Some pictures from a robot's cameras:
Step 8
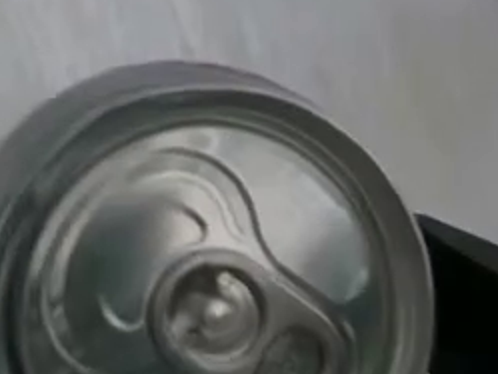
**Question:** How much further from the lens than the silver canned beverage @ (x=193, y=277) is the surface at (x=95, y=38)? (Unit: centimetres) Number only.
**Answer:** 11.2

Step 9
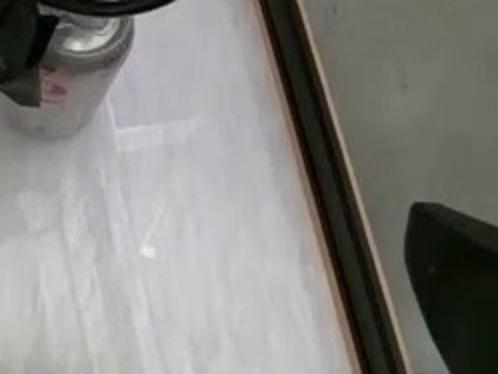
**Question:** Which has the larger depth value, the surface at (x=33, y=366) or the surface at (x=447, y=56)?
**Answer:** surface at (x=447, y=56)

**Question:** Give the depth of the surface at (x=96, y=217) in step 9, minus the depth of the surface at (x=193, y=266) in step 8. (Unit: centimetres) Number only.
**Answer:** 32.6

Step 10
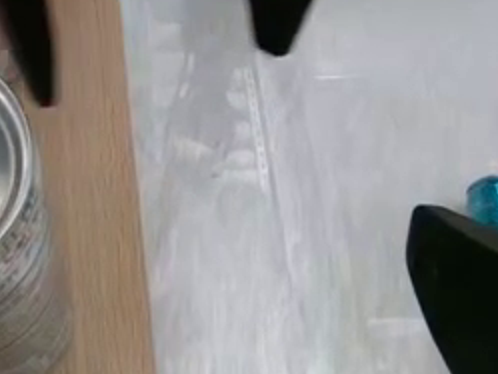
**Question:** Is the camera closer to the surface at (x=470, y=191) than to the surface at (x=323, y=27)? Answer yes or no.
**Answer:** Yes.

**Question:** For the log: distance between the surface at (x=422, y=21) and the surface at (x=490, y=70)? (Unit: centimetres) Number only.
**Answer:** 5.9

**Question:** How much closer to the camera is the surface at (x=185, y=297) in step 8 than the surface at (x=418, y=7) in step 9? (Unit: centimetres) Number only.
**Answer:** 150.0

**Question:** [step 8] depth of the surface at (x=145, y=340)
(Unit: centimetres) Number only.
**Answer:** 8.0

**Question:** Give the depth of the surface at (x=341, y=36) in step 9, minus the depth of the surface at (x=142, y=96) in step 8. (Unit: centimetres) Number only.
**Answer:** 139.5

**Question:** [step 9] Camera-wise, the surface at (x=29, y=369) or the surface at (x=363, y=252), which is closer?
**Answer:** surface at (x=29, y=369)

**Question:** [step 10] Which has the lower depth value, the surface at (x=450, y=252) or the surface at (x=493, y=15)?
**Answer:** surface at (x=450, y=252)

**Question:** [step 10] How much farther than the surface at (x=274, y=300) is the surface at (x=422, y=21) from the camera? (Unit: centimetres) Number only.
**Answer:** 10.7

